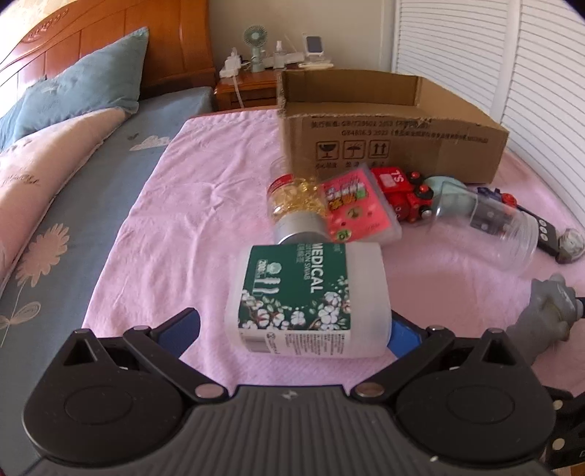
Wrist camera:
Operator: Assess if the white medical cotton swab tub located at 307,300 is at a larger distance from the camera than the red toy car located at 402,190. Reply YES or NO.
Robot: NO
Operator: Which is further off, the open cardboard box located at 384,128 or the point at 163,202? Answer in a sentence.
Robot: Out of the open cardboard box located at 384,128 and the point at 163,202, the one further from the camera is the point at 163,202.
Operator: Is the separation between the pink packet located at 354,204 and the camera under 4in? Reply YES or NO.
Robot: NO
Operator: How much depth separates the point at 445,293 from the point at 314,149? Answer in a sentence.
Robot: The range offset of the point at 314,149 beyond the point at 445,293 is 2in.
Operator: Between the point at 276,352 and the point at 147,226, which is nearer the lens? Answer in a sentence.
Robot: Comparing the point at 147,226 and the point at 276,352, the smaller distance from the camera belongs to the point at 276,352.
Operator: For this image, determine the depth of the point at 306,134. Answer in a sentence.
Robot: From the viewpoint of this photo, the point at 306,134 is 8in away.
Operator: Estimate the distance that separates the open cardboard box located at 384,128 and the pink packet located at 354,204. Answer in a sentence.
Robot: The distance of the open cardboard box located at 384,128 from the pink packet located at 354,204 is about 3in.
